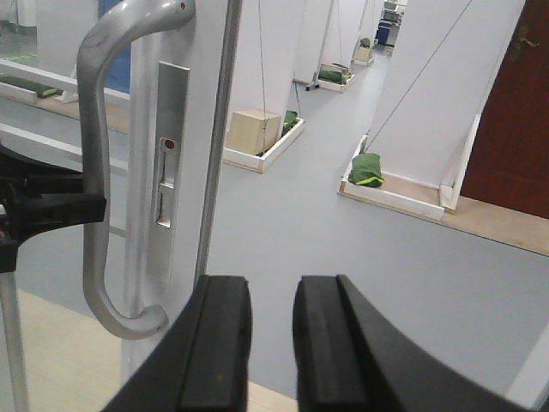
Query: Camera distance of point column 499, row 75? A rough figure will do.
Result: 268cm
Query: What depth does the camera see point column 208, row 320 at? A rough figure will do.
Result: 9cm
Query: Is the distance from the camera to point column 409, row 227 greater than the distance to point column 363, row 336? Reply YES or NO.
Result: YES
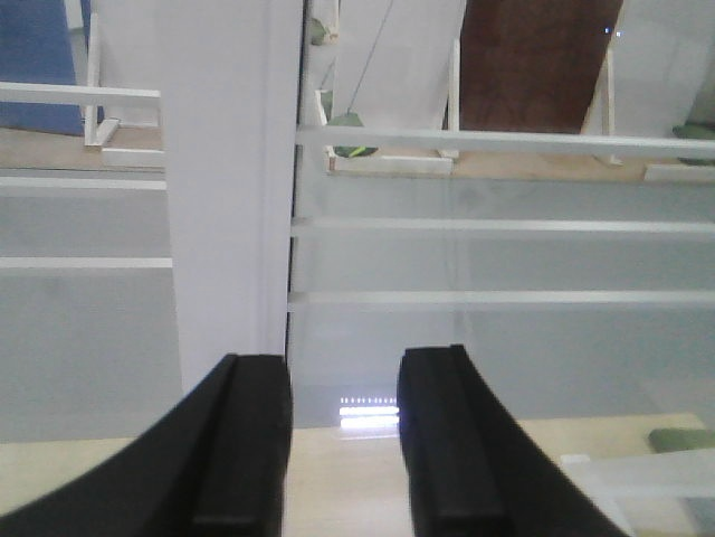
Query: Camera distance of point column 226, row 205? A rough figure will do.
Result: 37cm
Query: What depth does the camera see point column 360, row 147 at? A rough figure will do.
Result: 36cm
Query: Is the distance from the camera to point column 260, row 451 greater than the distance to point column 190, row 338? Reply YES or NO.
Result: NO
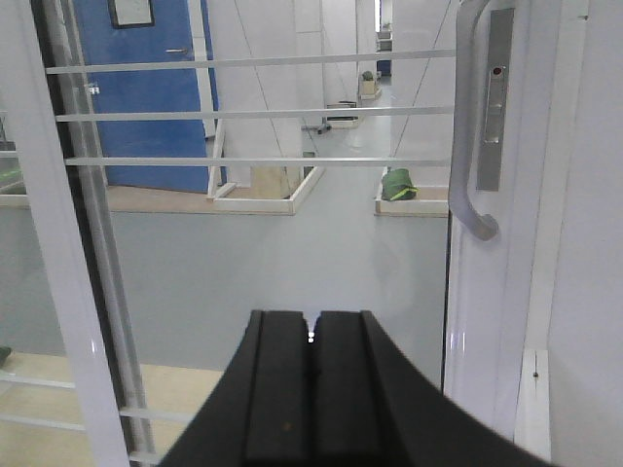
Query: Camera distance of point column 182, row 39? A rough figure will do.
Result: 64cm
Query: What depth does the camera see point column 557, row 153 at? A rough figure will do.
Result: 59cm
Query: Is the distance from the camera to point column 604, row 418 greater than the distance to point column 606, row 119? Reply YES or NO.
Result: YES
